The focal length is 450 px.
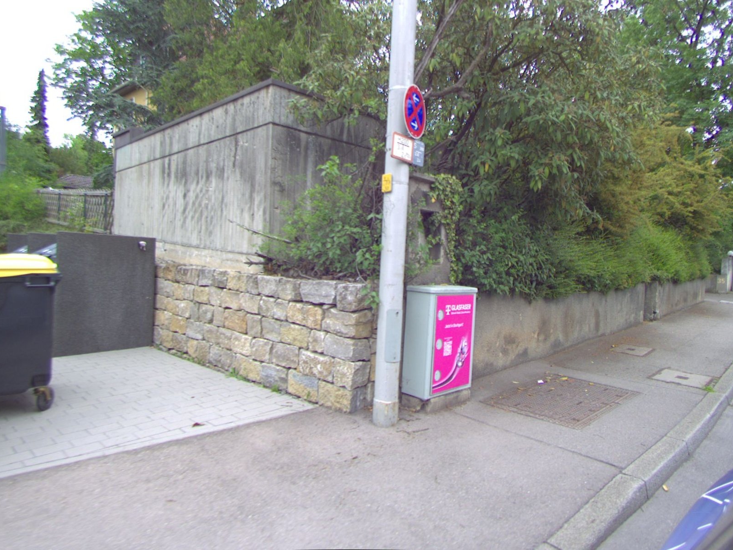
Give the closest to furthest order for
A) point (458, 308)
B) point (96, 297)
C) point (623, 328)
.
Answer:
point (458, 308), point (96, 297), point (623, 328)

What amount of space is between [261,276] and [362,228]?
1337mm

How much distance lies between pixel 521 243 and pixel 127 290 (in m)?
5.56

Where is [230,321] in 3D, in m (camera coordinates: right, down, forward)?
(-1.66, 0.54, 5.50)

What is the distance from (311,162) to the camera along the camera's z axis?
6.04 metres

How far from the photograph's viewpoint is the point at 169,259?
755cm

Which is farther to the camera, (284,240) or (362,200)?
(284,240)

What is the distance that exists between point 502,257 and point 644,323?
618cm

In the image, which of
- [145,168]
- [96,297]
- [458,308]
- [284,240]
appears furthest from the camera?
[145,168]

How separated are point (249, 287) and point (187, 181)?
9.40ft

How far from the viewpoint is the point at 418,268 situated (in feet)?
14.0

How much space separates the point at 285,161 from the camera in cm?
576

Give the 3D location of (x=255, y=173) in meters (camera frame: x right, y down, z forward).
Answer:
(-1.43, -1.26, 5.80)

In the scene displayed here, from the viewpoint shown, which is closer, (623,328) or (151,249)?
(151,249)

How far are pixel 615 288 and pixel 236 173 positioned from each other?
7.06m

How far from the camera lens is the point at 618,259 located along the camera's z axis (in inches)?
303

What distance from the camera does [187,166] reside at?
7106 millimetres

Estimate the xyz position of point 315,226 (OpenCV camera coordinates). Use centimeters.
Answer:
(-53, -49, 475)

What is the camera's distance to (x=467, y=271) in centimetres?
518

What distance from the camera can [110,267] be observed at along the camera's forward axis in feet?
21.2

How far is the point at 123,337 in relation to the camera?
663 centimetres

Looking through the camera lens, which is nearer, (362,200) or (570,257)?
(362,200)

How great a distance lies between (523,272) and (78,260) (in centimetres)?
593
